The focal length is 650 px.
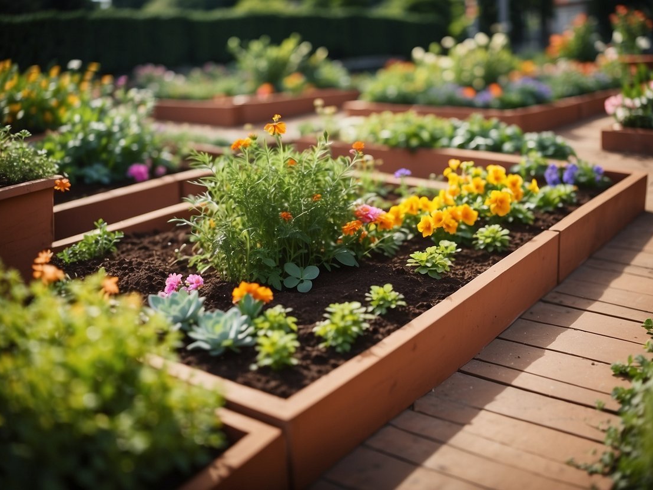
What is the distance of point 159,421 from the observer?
163cm

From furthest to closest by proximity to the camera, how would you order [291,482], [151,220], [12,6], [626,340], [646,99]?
[12,6] → [646,99] → [151,220] → [626,340] → [291,482]

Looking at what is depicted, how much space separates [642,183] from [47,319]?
393 centimetres

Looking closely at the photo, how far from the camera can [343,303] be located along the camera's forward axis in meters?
2.68

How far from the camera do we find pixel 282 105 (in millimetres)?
8655

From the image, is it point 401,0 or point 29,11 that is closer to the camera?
point 29,11

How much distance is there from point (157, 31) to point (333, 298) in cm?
1029

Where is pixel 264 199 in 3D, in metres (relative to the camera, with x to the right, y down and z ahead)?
(-0.28, -0.20, 2.92)

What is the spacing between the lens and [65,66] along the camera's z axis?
9685 millimetres

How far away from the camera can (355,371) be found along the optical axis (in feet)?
7.01

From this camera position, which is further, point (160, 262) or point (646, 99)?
point (646, 99)

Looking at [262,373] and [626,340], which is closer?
[262,373]

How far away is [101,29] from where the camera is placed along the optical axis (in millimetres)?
10498

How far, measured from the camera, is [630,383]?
2.48 meters

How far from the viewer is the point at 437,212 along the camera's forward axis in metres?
3.24

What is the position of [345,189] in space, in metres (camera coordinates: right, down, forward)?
(0.09, -0.27, 3.12)

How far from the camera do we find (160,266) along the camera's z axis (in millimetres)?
3170

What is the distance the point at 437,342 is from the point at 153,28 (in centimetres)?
1064

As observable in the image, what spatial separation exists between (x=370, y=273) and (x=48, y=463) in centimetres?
178

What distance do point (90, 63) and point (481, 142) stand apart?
767cm

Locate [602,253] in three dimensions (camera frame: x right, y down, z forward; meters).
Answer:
(1.63, 0.05, 3.84)

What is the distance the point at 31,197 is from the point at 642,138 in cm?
493

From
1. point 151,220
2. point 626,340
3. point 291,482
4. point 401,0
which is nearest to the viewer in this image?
point 291,482
